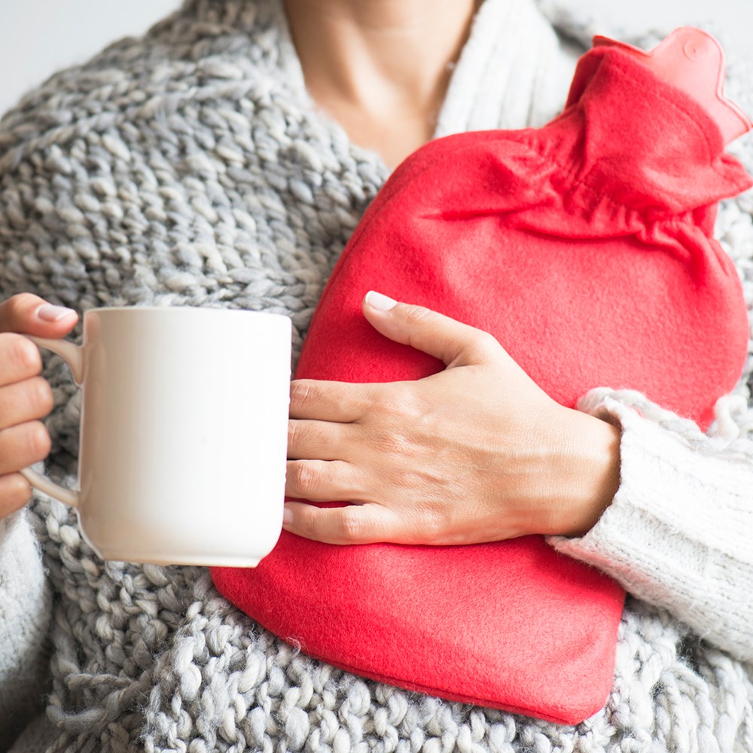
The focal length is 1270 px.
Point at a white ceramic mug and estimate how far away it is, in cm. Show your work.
Position in the image: (179, 434)
Opposite edges: (179, 562), (181, 309)
Span in pixels = sqrt((181 - 179)^2 + (562 - 309)^2) = 253 px
Real span: about 10.3 cm
Depth = focal length * real span / span in pixels = 1270 * 10.3 / 253 = 51.7 cm
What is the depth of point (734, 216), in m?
0.716
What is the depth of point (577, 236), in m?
0.648
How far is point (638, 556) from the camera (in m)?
0.610
